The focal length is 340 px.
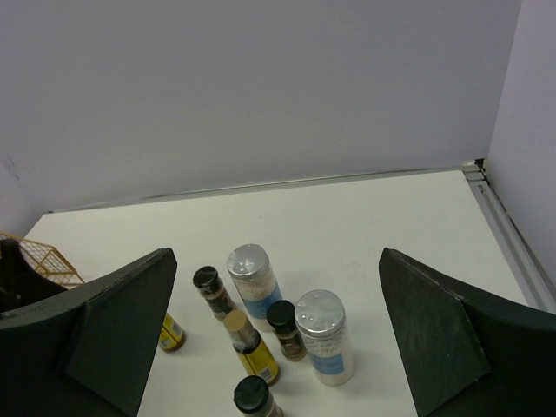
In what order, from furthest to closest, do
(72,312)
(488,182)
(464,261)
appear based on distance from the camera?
(488,182) > (464,261) > (72,312)

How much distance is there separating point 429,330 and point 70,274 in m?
0.81

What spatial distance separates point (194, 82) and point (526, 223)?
684 millimetres

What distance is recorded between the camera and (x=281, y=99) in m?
0.71

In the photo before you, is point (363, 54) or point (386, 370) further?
point (363, 54)

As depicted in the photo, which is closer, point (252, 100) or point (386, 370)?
point (386, 370)

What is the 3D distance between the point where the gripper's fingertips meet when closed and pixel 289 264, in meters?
0.50

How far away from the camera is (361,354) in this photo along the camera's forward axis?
0.49m

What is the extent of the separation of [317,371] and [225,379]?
0.15 m

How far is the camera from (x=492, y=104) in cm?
66.9

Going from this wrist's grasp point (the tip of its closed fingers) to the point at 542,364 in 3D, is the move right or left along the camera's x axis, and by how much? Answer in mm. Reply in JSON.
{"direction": "right", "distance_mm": 43}

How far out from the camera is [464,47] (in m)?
0.60

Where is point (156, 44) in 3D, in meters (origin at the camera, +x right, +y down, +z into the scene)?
(-0.227, -0.312, 0.651)

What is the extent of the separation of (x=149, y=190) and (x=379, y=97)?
623mm

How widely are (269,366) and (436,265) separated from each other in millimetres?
323

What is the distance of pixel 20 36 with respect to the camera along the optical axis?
663mm

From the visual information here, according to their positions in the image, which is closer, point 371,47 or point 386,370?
point 386,370

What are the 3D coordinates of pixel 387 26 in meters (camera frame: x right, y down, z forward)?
(0.197, -0.316, 0.593)

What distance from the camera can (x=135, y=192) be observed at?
0.94 metres

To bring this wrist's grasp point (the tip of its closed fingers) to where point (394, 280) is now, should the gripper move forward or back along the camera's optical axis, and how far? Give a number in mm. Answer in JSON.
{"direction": "back", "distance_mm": 22}

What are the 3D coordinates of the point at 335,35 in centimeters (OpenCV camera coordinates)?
(10.9, -30.9, 61.1)

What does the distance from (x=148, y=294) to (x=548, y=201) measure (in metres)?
0.63

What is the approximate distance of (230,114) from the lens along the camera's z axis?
0.74m

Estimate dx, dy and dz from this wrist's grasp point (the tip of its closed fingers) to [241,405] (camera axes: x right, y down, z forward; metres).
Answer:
(-0.036, 0.197, 0.224)

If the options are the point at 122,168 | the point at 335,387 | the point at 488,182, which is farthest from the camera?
the point at 122,168

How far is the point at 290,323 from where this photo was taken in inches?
17.35

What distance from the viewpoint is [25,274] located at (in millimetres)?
357
